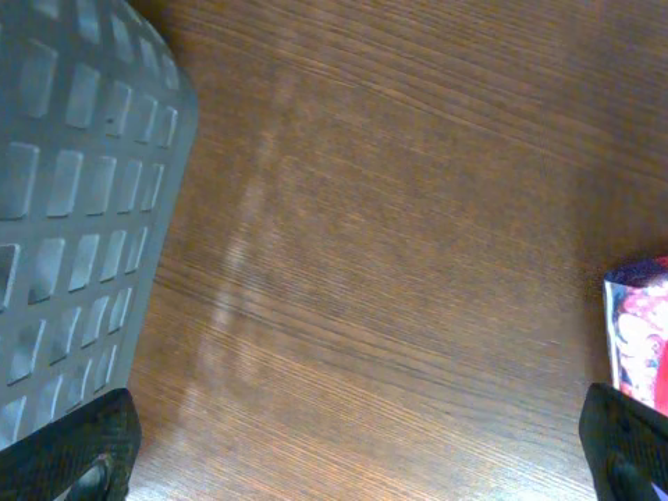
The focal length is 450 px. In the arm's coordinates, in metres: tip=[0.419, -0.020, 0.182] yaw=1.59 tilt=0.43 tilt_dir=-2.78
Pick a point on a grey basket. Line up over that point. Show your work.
Grey basket: at (57, 106)
Going straight down, the gripper lands at: (407, 290)
Error right in the picture ≈ -0.121 m
Error up in the picture ≈ 0.082 m
Picture right, in the arm's axes = (cos(yaw), sin(yaw)) = (cos(1.59), sin(1.59)) = (-0.019, 1.000)
Picture up, in the arm's axes = (-sin(yaw), cos(yaw)) = (-1.000, -0.019)
Move = error right · picture right + error up · picture up = -0.121 · (-0.019, 1.000) + 0.082 · (-1.000, -0.019) = (-0.080, -0.123) m
New position = tip + move = (0.419, -0.020) + (-0.080, -0.123) = (0.339, -0.143) m
Distance to move = √((-0.080)² + (-0.123)²) = 0.147 m
Lined up before moving (within 0.02 m)? 0.147 ≥ 0.02, so no
